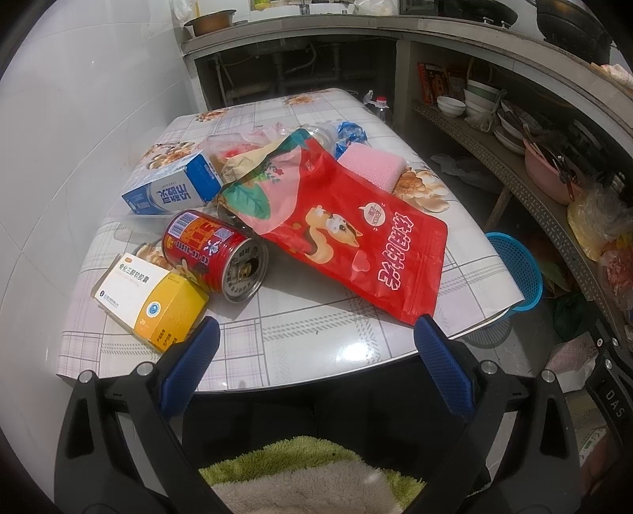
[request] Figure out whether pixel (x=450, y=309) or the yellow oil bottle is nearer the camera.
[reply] No yellow oil bottle in view, so I can't say.
[request] Where in the image do you see a small table, and how far from the camera (in centimeters)?
[reply] (x=316, y=339), 18.9 centimetres
[request] Do you see a pink sponge anywhere?
[reply] Yep.
[request] Depth check: which is nearer the camera, pixel (x=450, y=382) or the red can?
[reply] Pixel (x=450, y=382).
